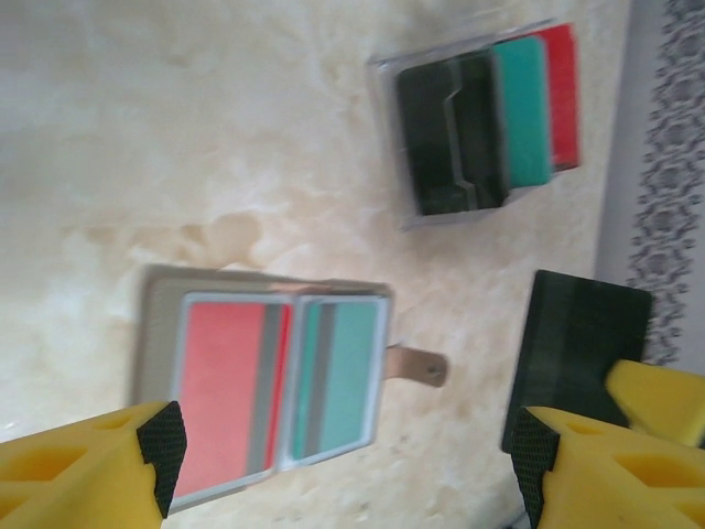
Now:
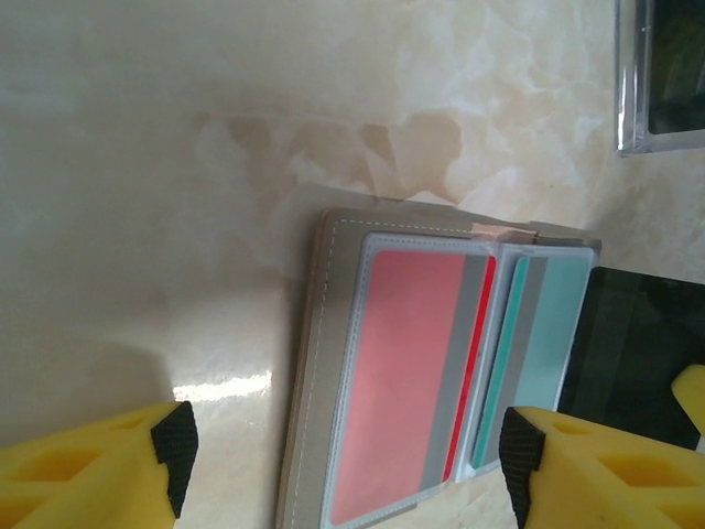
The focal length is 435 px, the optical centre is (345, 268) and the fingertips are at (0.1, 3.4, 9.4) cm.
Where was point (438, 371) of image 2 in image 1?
[251, 385]
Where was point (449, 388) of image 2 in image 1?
[262, 397]
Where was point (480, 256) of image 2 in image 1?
[280, 304]
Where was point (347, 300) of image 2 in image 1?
[172, 337]
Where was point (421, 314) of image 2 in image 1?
[232, 345]
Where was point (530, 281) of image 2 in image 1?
[323, 321]
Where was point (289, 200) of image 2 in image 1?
[130, 274]
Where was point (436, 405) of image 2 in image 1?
[252, 410]
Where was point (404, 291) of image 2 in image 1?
[217, 329]
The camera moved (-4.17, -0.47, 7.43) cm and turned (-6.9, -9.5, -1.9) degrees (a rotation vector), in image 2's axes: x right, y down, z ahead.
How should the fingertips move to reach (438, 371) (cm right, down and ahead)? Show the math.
Match in image 1: (251, 385)
Lens distortion: small
Corrected for the turn = (251, 385) rotated by (6.9, 9.5, 1.9) degrees = (323, 326)
Parallax in x = 323 - 438 = -115 px
Pixels from centre = 323 - 345 = -22 px
Depth = (focal length * move right - pixels from centre * move ahead) / parallax = (435 * (-4.17) - (-22) * 7.43) / (-115) = (-1813.95 - (-163.46)) / (-115) = -1650.49 / (-115) = 14.4 cm
Right of the camera = (x - centre x) * depth / focal length = (438 - 345) * 14.4 / 435 = 3.1 cm
Down from the camera = (y - centre y) * depth / focal length = (371 - 268) * 14.4 / 435 = 3.4 cm
Offset = (right, down, depth) - fingertips = (3.1, 3.4, 14.4) - (0.1, 3.4, 9.4) = (3.0, 0.0, 5.0) cm
Is that point where the fingertips would close? no
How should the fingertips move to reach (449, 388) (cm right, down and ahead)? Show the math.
Match in image 1: (262, 397)
Lens distortion: small
Corrected for the turn = (262, 397) rotated by (6.9, 9.5, 1.9) degrees = (333, 338)
Parallax in x = 333 - 449 = -116 px
Pixels from centre = 333 - 345 = -12 px
Depth = (focal length * move right - pixels from centre * move ahead) / parallax = (435 * (-4.17) - (-12) * 7.43) / (-116) = (-1813.95 - (-89.16)) / (-116) = -1724.79 / (-116) = 14.9 cm
Right of the camera = (x - centre x) * depth / focal length = (449 - 345) * 14.9 / 435 = 3.6 cm
Down from the camera = (y - centre y) * depth / focal length = (388 - 268) * 14.9 / 435 = 4.1 cm
Offset = (right, down, depth) - fingertips = (3.6, 4.1, 14.9) - (0.1, 3.4, 9.4) = (3.5, 0.7, 5.5) cm
Is that point where the fingertips would close? no
